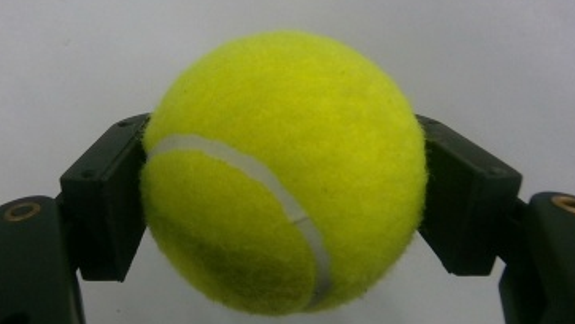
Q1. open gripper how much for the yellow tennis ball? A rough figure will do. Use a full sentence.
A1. Side to side, the width of the yellow tennis ball is about 65 mm.

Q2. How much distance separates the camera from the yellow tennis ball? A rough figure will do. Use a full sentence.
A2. The range from the camera to the yellow tennis ball is 66 mm.

